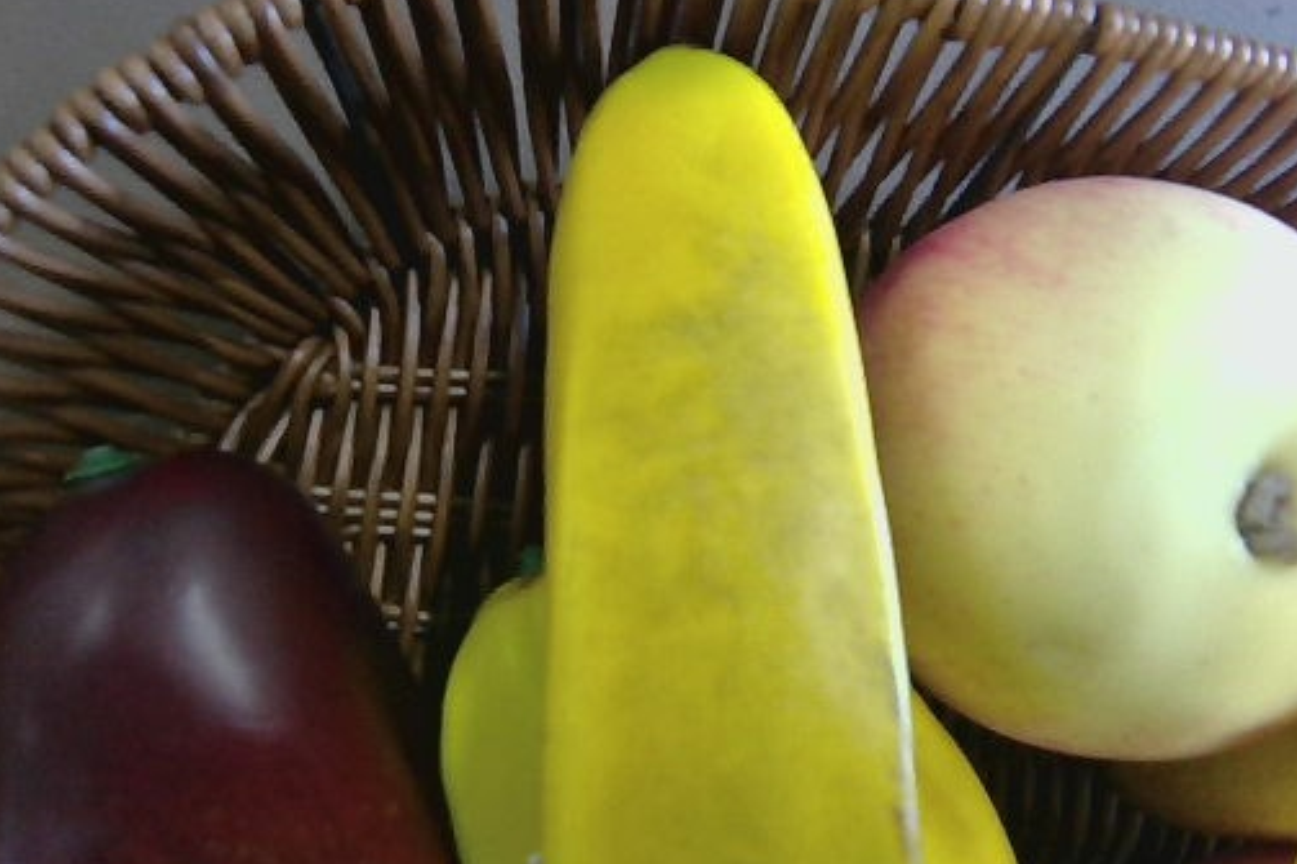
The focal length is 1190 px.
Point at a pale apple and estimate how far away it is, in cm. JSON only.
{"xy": [1151, 416], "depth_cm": 13.9}
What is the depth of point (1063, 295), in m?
0.146
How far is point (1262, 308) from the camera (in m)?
0.143
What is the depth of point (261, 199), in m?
0.167
